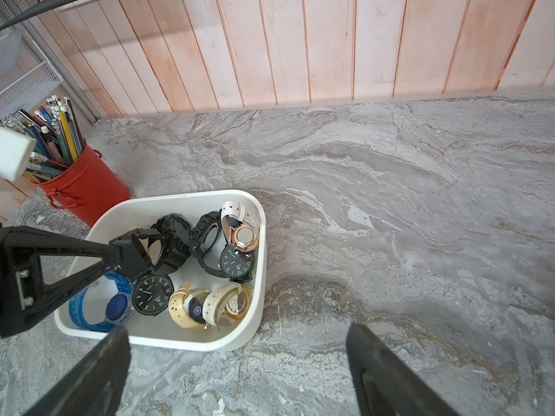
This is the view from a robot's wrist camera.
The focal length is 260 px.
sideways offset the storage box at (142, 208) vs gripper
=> Close to 145 millimetres left.
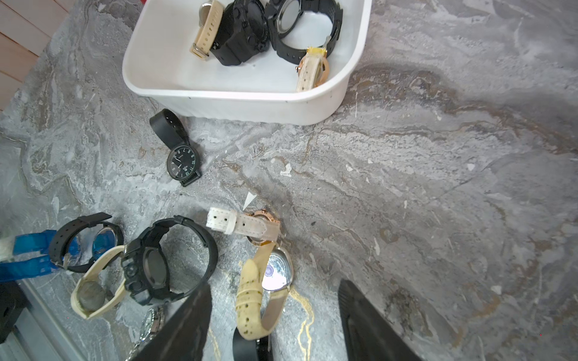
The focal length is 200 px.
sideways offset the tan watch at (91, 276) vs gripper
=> Close to 211 millimetres left.
